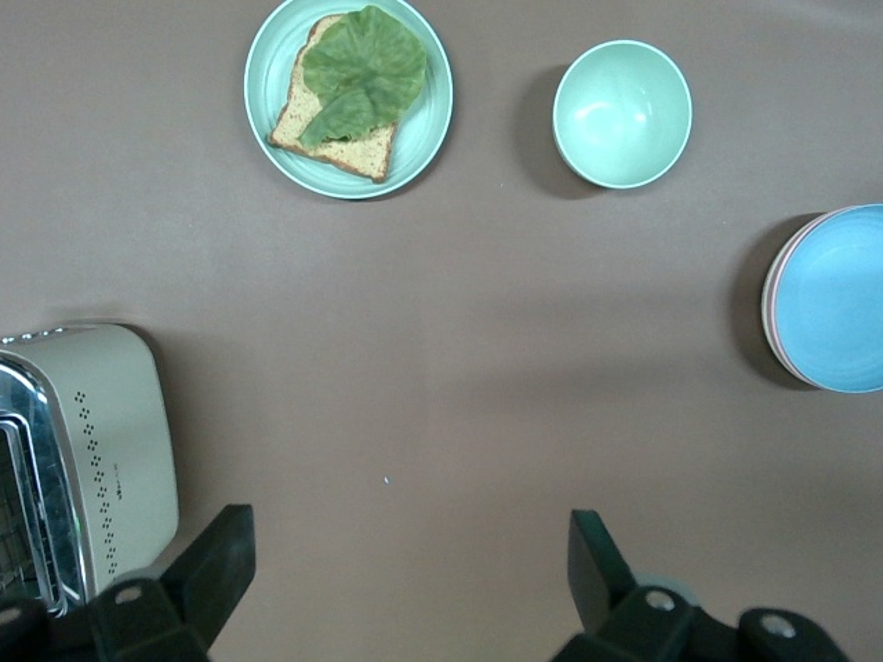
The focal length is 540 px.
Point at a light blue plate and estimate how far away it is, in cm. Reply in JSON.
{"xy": [283, 33], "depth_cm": 51.6}
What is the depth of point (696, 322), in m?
0.589
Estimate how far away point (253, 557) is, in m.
0.151
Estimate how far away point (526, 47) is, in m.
0.541
